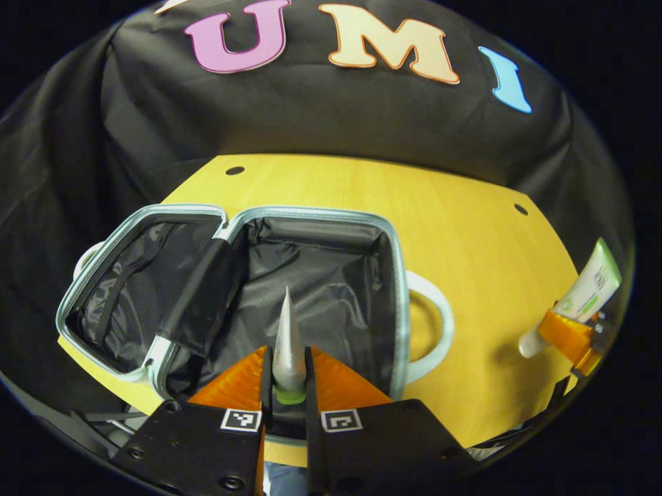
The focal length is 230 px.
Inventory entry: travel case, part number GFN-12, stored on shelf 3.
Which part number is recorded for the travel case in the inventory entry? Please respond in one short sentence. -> The recorded part number is GFN-12.
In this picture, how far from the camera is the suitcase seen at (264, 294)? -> ~0.281 metres
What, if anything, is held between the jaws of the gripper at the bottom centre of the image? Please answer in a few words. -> A silver tapered tube with a green base
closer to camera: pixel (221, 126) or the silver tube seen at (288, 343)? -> The silver tube seen at (288, 343)
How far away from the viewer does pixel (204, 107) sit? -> ~0.481 metres
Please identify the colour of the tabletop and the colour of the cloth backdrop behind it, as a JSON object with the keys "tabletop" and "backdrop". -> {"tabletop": "yellow", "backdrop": "black"}
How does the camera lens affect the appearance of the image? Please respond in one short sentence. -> The wide-angle lens produces strong fisheye distortion, with dark areas at the corners.
